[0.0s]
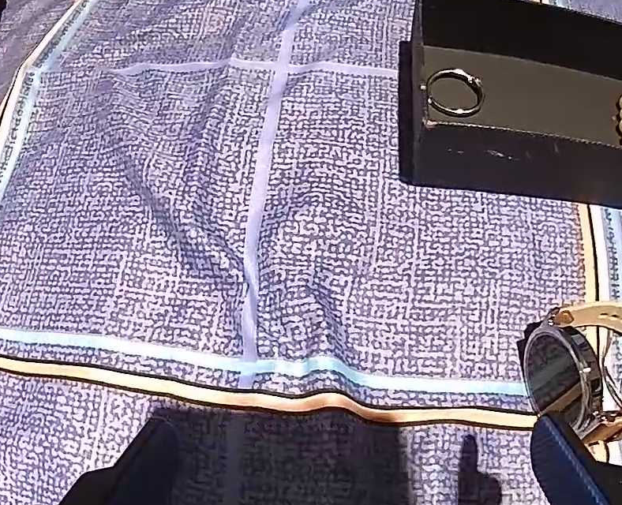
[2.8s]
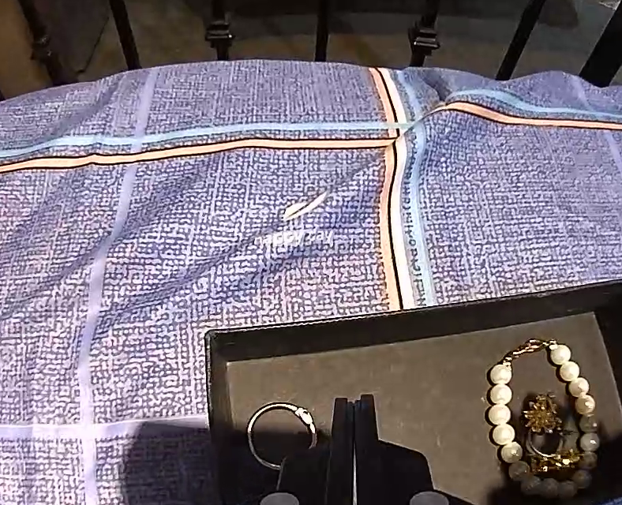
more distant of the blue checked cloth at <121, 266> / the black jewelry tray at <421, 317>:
The blue checked cloth.
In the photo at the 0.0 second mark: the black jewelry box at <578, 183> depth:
18.7 centimetres.
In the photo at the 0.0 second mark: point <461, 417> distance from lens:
16.1 centimetres.
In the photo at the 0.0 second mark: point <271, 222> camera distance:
19.8 centimetres.
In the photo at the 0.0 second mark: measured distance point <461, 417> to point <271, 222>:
10.7 centimetres.
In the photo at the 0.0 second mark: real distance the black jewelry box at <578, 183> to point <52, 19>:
33.4 centimetres.
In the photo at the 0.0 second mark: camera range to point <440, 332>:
17.8 centimetres.
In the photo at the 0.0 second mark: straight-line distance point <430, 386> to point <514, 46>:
18.7 centimetres.
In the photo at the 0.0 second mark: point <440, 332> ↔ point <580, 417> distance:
6.2 centimetres.
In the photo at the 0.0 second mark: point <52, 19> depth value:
27.2 centimetres.
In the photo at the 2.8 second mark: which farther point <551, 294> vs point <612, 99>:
Point <612, 99>.
